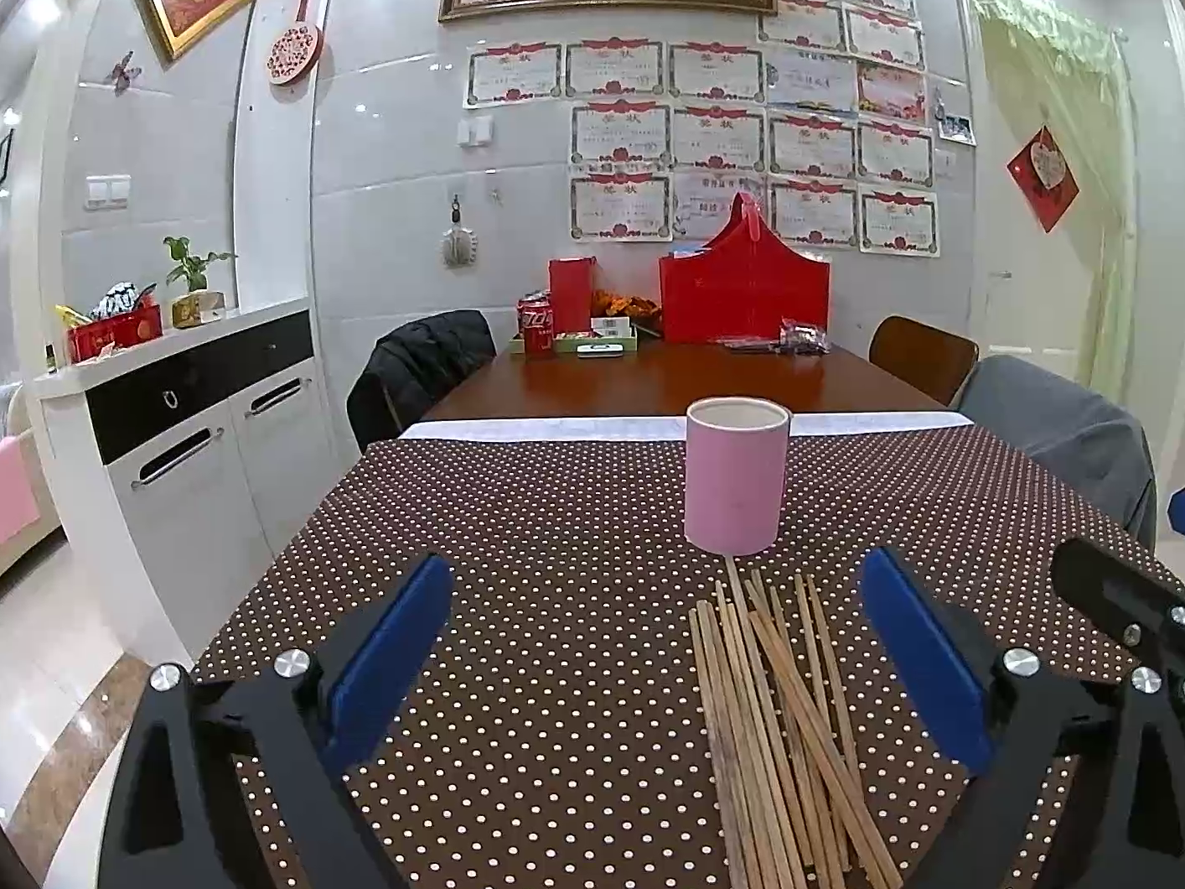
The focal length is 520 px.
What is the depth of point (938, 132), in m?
1.259
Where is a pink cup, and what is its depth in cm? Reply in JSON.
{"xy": [735, 436], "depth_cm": 36.9}
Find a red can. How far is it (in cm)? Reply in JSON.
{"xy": [535, 308], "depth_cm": 107.2}
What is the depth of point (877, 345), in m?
1.281
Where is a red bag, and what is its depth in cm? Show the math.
Position in the image: (735, 288)
Edge pixels: (659, 270), (823, 262)
Size in the image = sqrt((823 - 659)**2 + (270 - 262)**2) = 164 px
Real size ~ 40.2 cm
Distance = focal length * real size / size in the image = 520 * 40.2 / 164 = 127.5 cm
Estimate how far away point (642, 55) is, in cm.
118.4
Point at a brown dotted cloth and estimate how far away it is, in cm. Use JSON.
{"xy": [540, 788], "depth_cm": 19.7}
